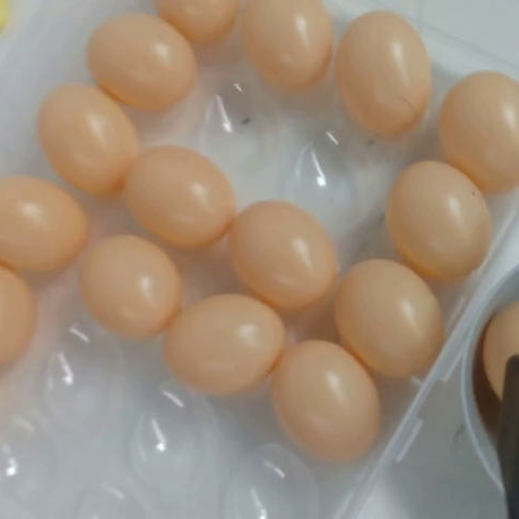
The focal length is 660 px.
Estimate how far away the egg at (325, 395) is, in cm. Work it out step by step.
Physical span ≈ 4.7 cm
Opposite edges: (325, 342), (325, 460)
Span in the image = 460 − 342 = 118 px
Distance = focal length × physical span / span in the image = 660 × 4.7 / 118 = 26.3 cm
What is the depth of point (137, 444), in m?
0.31
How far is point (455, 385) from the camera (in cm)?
30.3
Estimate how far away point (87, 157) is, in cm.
30.8
